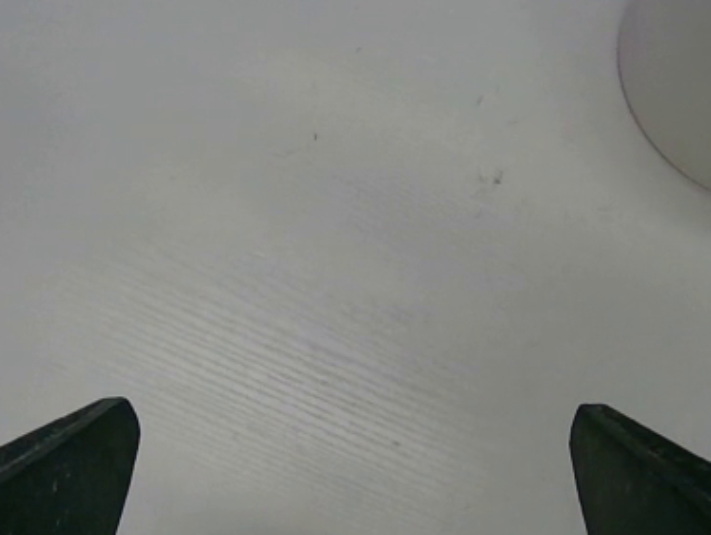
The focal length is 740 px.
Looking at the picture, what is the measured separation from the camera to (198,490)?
325mm

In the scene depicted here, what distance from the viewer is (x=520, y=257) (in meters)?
0.37

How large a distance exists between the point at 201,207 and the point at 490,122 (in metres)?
0.15

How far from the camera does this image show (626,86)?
39.4 centimetres

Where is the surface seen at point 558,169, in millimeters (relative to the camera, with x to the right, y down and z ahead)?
(104, -50, 382)

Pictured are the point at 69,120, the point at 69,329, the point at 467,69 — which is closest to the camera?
the point at 69,329

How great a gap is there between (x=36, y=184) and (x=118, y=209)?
0.129 feet

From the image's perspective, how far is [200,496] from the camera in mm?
324

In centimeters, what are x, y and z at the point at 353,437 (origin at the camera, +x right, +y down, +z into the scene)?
(-0.1, 7.8, 33.7)

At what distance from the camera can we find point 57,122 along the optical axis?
363 millimetres

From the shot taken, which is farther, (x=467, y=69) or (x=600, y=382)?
(x=467, y=69)

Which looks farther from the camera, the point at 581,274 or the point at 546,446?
the point at 581,274

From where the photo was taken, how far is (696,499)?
0.09 meters

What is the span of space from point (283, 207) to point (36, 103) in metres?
0.13

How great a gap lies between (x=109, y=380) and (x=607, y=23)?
12.47 inches

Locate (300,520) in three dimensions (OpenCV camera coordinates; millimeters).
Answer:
(-25, 114, 325)

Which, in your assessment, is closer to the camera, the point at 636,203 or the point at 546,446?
the point at 546,446

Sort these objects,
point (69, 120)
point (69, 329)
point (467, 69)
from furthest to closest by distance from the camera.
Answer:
point (467, 69)
point (69, 120)
point (69, 329)

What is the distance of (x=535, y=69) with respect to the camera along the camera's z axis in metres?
0.40

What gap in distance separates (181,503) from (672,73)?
300mm

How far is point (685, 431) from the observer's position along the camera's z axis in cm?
35.3

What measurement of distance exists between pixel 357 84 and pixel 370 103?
12 millimetres

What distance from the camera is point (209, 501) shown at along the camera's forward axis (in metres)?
0.32
